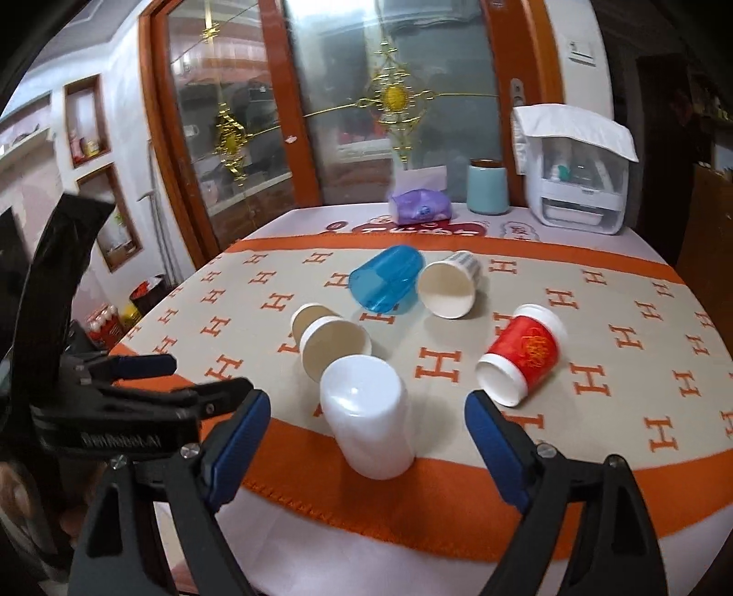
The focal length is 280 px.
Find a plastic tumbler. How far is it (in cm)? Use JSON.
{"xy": [387, 284], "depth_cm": 33.3}
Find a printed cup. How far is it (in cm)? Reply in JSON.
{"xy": [522, 360], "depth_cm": 20.0}
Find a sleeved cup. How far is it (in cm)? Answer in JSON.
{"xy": [332, 341], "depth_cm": 26.2}
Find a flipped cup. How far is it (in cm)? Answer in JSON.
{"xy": [366, 417], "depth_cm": 14.7}
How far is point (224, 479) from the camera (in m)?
0.07
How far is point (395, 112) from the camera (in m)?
0.64
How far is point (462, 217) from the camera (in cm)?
62.7
